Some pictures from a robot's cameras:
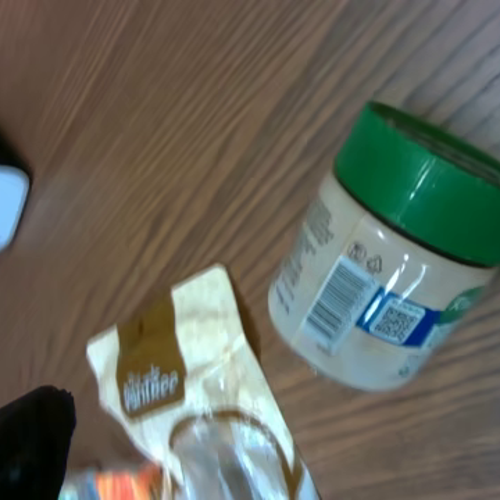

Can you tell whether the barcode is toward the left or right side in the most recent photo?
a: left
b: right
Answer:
b
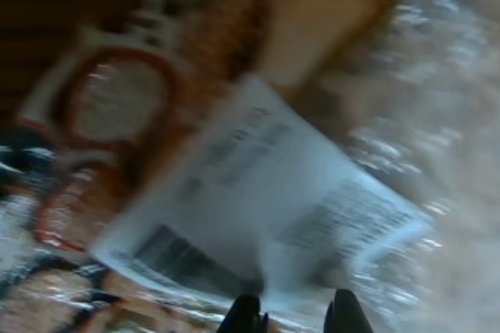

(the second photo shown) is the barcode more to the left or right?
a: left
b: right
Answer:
a
